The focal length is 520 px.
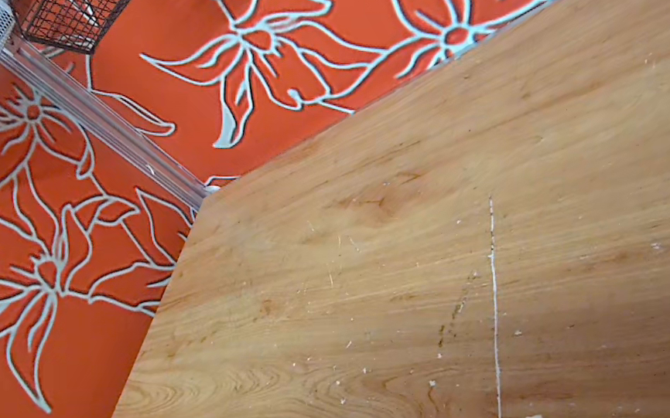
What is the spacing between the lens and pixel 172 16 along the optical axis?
65.2 centimetres

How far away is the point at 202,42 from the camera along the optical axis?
2.202 feet

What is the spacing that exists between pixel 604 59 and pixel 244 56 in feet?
1.345

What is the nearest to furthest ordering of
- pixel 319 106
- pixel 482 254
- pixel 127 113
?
1. pixel 482 254
2. pixel 319 106
3. pixel 127 113

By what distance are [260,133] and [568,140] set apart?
46.6 cm

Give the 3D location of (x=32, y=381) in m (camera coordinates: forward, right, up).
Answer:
(0.643, -0.413, -0.218)

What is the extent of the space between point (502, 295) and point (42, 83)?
0.719m

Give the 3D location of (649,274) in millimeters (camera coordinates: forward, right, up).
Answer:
(299, 166, -35)

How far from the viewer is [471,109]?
49.3 cm

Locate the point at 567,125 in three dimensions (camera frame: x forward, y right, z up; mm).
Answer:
(404, 162, 53)

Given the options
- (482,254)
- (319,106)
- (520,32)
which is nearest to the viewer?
(482,254)

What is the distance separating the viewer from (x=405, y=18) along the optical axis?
1.923ft

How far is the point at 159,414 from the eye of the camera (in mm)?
573

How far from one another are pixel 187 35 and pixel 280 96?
138 millimetres

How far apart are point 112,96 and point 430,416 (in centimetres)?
67.2

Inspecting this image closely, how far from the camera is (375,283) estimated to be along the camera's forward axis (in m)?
0.447

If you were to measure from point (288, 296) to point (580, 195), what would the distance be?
11.09 inches

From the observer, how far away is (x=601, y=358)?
0.943 feet

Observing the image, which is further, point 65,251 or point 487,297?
point 65,251

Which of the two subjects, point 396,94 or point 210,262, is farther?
point 210,262

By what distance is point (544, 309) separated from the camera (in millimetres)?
327

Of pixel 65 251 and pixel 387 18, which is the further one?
pixel 65 251

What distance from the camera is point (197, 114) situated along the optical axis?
772 mm
